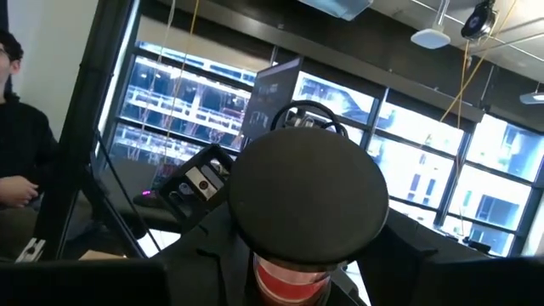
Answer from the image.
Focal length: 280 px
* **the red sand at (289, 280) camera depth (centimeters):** 9.7
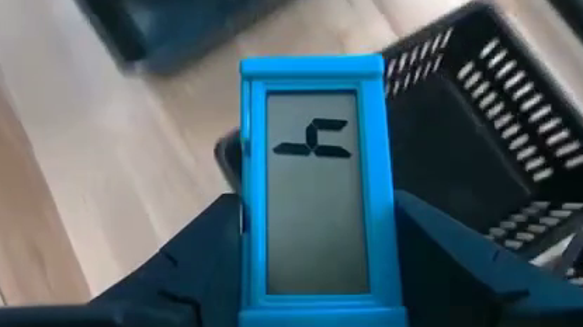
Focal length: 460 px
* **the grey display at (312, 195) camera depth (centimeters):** 10.1
